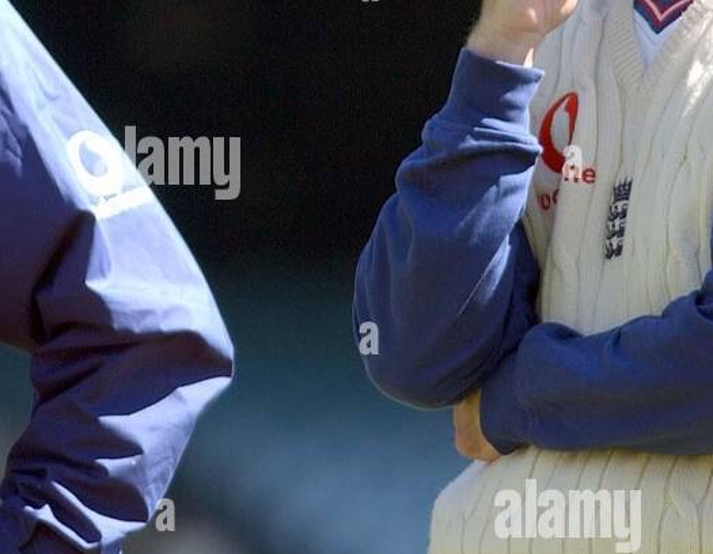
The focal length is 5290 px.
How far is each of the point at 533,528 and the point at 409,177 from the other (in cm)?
34

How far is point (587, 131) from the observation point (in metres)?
4.87

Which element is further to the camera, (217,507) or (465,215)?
(217,507)

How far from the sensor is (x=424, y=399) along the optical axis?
4.80 meters

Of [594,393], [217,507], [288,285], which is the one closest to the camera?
[594,393]

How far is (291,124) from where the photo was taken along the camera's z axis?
19749 mm

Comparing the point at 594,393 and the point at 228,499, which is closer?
the point at 594,393

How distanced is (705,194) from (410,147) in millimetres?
15247

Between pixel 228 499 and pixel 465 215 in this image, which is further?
pixel 228 499

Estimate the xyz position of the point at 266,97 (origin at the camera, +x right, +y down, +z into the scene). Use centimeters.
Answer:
(-33, -66, 1948)

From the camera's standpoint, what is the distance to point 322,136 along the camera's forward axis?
1989 cm

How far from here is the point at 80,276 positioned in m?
4.83

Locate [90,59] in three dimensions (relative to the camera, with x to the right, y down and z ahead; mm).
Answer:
(-966, -792, 19206)

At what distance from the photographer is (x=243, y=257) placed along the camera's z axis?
20.1m

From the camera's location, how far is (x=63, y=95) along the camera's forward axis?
199 inches

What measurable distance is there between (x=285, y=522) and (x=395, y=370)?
11715 mm

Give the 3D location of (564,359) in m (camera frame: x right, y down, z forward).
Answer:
(0.18, 0.07, 4.60)

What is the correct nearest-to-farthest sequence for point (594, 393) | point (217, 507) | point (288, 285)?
point (594, 393)
point (217, 507)
point (288, 285)

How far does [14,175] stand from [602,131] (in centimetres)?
54

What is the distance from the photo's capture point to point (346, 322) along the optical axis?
62.8ft

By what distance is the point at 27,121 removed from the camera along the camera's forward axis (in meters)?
4.88

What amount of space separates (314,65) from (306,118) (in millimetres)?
339

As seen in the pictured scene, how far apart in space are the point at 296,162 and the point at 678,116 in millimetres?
15227
